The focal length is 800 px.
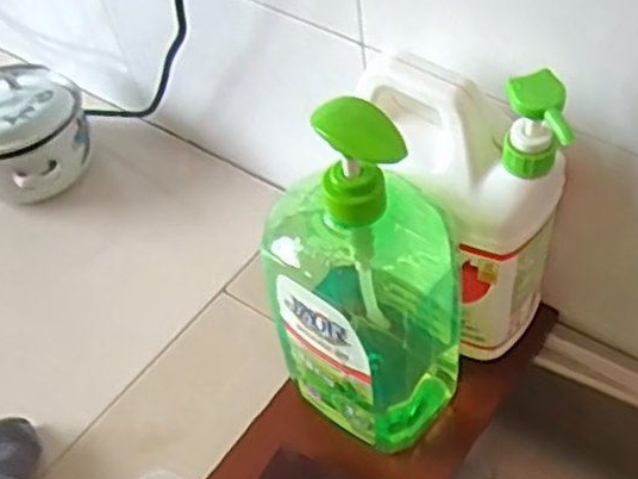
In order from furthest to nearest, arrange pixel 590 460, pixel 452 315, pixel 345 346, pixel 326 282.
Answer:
pixel 590 460, pixel 326 282, pixel 452 315, pixel 345 346

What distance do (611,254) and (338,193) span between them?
29.3 cm

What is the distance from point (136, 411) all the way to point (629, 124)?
1.470 ft

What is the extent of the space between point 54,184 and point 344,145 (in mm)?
464

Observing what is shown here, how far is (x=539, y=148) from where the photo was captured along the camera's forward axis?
0.47 meters

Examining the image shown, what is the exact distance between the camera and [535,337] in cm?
63.3

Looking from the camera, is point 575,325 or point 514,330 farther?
point 575,325

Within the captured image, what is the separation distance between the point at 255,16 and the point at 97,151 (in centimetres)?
28.0

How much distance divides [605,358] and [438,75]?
0.31 meters

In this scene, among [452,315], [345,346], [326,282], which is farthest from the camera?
[326,282]

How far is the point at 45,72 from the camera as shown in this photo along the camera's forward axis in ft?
2.67

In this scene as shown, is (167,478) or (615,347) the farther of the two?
(615,347)

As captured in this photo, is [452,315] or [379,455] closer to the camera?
[452,315]

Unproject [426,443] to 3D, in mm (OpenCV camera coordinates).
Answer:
(86, 161, 614)

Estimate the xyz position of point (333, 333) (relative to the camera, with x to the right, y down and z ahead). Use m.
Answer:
(0.010, 0.058, 0.492)

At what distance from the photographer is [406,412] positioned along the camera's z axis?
1.797ft

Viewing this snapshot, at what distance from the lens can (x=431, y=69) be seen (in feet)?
1.62

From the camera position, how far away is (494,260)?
521 mm

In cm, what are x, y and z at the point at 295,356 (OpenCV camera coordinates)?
(-1.5, 8.5, 57.5)

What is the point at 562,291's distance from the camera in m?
0.67

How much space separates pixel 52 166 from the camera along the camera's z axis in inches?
30.66

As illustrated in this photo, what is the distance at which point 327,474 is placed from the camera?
1.852ft

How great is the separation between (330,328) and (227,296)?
10.44 inches
